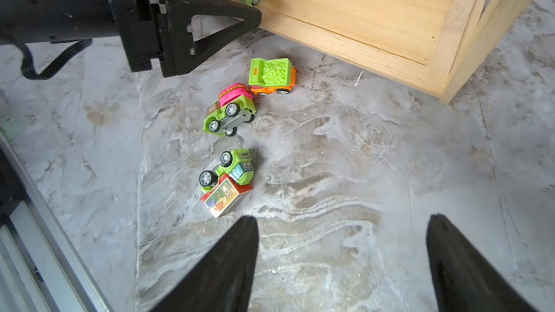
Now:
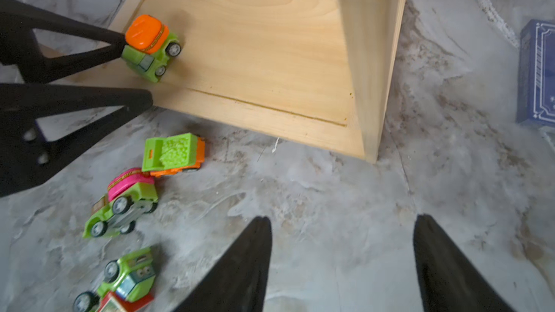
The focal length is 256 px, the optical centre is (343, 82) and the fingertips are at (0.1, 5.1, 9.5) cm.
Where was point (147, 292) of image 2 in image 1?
[249, 182]
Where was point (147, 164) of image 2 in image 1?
[253, 80]
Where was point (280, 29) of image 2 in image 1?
out of view
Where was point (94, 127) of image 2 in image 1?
[223, 34]
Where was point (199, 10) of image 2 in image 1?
out of view
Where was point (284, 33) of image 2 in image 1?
out of view
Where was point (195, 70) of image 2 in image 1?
[288, 0]
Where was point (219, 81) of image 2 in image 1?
[311, 11]
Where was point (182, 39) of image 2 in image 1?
out of view
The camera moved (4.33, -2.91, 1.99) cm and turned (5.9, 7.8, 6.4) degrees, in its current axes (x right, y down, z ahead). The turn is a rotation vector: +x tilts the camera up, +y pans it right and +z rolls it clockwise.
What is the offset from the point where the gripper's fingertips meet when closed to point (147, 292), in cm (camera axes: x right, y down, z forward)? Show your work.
In image 1: (249, 182)
Lens distortion: small
Corrected for the turn = (249, 182) rotated by (-5.9, -7.8, -6.4) degrees = (216, 234)
Parallax in x = 216 - 147 = 69 px
Pixels from centre = 216 - 343 = -127 px
Depth = (focal length * move right - pixels from centre * move ahead) / parallax = (256 * 4.33 - (-127) * 1.99) / 69 = (1108.48 - (-252.73)) / 69 = 1361.21 / 69 = 19.7 cm
Right of the camera ~ -15.1 cm
Down from the camera ~ 15.1 cm
Offset = (right, down, depth) - fingertips = (-15.1, 15.1, 19.7) - (0.1, 5.1, 9.5) = (-15.2, 10.0, 10.2) cm
Is that point where the fingertips would close? no
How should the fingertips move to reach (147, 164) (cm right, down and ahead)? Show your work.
In image 1: (253, 80)
Lens distortion: small
Corrected for the turn = (253, 80) rotated by (-5.9, -7.8, -6.4) degrees = (213, 120)
Parallax in x = 213 - 147 = 66 px
Pixels from centre = 213 - 343 = -130 px
Depth = (focal length * move right - pixels from centre * move ahead) / parallax = (256 * 4.33 - (-130) * 1.99) / 66 = (1108.48 - (-258.7)) / 66 = 1367.18 / 66 = 20.7 cm
Right of the camera ~ -15.9 cm
Down from the camera ~ 6.3 cm
Offset = (right, down, depth) - fingertips = (-15.9, 6.3, 20.7) - (0.1, 5.1, 9.5) = (-16.0, 1.2, 11.2) cm
Is that point where the fingertips would close? no
